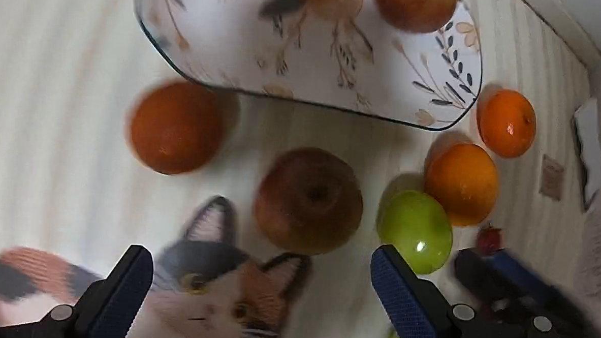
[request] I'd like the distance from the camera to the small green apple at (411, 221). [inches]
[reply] 7.2 inches.
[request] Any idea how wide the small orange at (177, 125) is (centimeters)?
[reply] 5.4 centimeters.
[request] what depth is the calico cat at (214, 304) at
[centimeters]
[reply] 20.4 centimeters.
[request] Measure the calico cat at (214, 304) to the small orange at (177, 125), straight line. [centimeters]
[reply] 13.0 centimeters.
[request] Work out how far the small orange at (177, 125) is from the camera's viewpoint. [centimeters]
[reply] 15.6 centimeters.
